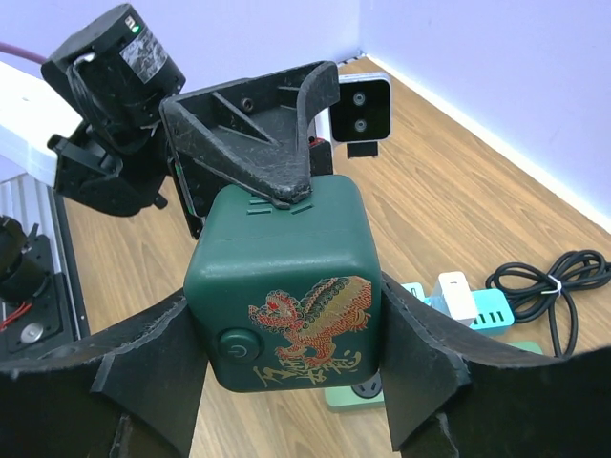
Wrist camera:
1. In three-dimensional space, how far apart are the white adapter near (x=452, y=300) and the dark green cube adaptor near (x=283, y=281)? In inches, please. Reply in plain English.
A string stretched from the white adapter near (x=452, y=300) to the dark green cube adaptor near (x=283, y=281) would measure 13.7 inches.
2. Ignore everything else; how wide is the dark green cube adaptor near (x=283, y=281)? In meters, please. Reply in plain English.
The estimated width of the dark green cube adaptor near (x=283, y=281) is 0.056 meters.
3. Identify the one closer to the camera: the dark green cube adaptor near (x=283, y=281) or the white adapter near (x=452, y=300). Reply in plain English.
Looking at the dark green cube adaptor near (x=283, y=281) and the white adapter near (x=452, y=300), what sits nearer the lens is the dark green cube adaptor.
